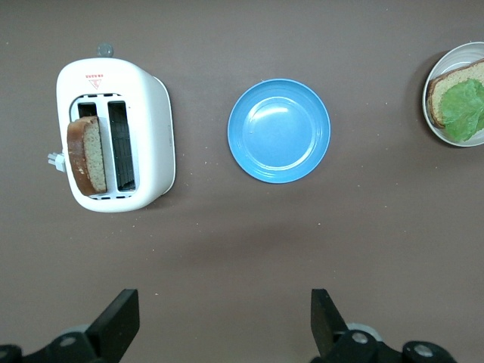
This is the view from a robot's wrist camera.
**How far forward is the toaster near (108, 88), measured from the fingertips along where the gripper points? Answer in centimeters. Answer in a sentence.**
The forward distance from the fingertips along the approach axis to the toaster near (108, 88) is 25.7 cm.

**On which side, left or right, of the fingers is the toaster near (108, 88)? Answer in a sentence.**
The side of the gripper that the toaster near (108, 88) is on is the left.

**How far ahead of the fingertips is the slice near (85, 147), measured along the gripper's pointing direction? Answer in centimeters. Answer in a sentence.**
To be level with the slice near (85, 147), the gripper must still advance 21.1 cm.

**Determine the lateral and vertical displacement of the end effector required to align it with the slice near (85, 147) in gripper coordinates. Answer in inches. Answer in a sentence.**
The in-plane displacement from the gripper axis to the slice near (85, 147) amounts to 7.5 in to the left and 3.6 in up.

